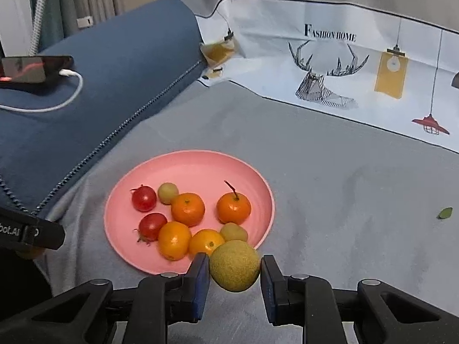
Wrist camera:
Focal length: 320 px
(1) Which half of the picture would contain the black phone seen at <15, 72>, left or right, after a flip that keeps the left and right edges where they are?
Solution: Left
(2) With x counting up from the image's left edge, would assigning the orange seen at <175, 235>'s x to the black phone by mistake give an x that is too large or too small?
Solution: Too large
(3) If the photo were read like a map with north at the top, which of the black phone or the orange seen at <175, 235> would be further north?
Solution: The black phone
